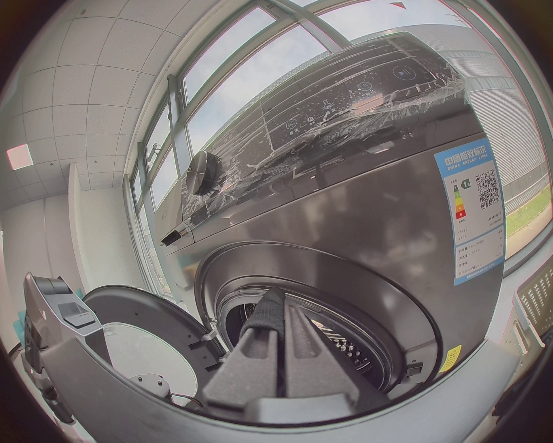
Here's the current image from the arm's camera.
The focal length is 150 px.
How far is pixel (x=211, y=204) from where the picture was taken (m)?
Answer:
0.180 meters
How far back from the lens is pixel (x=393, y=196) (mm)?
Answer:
92 millimeters
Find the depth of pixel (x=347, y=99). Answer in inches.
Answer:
3.5 inches
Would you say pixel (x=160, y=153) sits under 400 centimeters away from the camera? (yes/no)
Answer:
yes
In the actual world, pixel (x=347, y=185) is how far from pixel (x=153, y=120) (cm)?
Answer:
301.1 centimeters
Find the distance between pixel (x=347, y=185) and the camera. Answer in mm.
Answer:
107 millimeters
